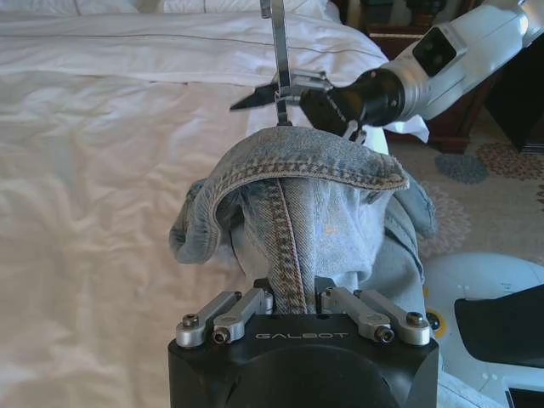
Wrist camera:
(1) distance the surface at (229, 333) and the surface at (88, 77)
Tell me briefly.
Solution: Around 41.4 in.
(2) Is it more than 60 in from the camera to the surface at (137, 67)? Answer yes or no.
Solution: no
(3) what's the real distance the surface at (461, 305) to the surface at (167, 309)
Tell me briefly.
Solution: My estimate is 30.6 in.
